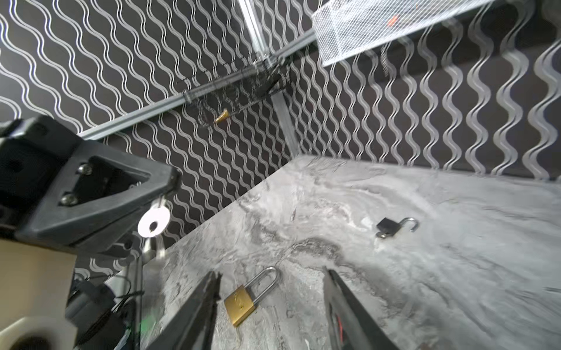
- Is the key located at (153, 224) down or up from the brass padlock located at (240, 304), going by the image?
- up
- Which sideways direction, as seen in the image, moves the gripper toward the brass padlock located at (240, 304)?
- left
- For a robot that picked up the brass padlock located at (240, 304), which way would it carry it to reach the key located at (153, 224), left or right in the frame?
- left
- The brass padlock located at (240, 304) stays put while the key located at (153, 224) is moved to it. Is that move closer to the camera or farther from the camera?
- farther
